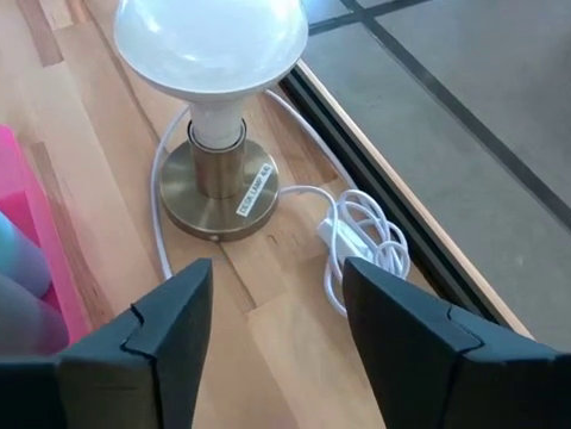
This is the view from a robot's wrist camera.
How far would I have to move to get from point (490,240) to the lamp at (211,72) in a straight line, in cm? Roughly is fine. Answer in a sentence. The vector from point (490,240) to the lamp at (211,72) has a length of 141 centimeters.
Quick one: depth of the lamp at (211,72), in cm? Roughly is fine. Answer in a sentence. In this image, the depth of the lamp at (211,72) is roughly 17 centimeters.
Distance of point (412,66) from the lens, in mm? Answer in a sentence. Measured from the camera, point (412,66) is 1752 millimeters away.
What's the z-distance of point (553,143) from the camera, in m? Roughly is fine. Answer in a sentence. Point (553,143) is at a depth of 1.62 meters.
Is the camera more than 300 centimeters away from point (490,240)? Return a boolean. false
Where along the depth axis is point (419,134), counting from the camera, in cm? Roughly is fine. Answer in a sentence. From the viewpoint of this photo, point (419,134) is 156 centimeters away.
